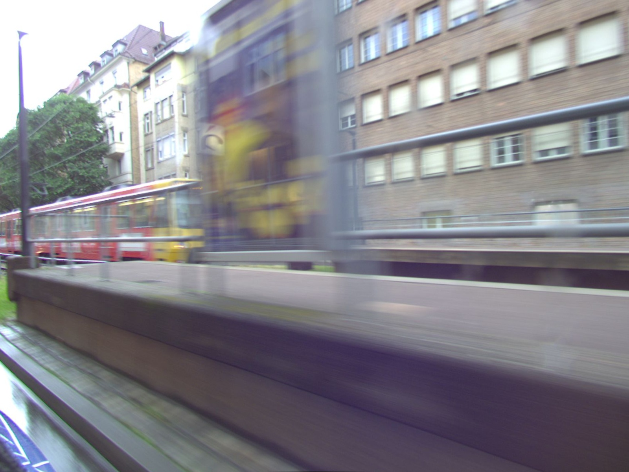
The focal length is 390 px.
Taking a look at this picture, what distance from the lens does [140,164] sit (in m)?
40.2

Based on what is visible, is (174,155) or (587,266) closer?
(587,266)

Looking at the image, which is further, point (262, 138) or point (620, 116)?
point (262, 138)

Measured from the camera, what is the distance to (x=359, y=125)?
86.9 inches

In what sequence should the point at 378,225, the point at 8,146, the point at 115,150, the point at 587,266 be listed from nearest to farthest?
the point at 378,225, the point at 587,266, the point at 8,146, the point at 115,150

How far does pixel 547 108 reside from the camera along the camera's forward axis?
59.3 inches

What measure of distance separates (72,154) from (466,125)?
44908 mm

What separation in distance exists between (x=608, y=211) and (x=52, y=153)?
46.4 metres

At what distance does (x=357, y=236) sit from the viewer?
2.09 metres

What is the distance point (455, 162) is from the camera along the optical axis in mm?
1704

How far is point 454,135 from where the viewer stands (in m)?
1.68

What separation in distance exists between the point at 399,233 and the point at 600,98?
3.08 feet

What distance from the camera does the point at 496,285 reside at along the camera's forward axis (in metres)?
3.32

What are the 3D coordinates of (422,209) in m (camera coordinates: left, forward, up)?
(-0.51, 1.84, 0.12)

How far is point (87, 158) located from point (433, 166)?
44.3 meters

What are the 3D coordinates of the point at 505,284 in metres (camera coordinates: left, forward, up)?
(-1.64, 3.33, -0.41)

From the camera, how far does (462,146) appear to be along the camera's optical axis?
160 centimetres

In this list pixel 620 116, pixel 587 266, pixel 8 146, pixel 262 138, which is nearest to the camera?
pixel 620 116

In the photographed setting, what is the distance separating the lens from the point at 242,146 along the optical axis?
2.62 meters

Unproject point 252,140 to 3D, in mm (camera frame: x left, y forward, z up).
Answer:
(412, 2652, 630)

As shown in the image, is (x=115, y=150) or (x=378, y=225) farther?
(x=115, y=150)

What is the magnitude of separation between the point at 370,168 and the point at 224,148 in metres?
1.21

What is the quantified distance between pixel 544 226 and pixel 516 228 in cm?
10
